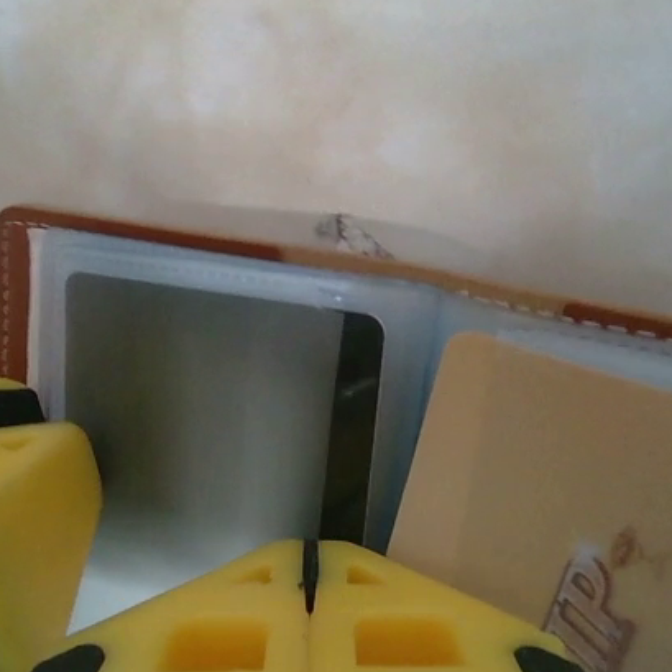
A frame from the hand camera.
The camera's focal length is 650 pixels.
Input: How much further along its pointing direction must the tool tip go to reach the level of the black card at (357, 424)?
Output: 12 mm
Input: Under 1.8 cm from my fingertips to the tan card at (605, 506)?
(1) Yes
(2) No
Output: (2) No
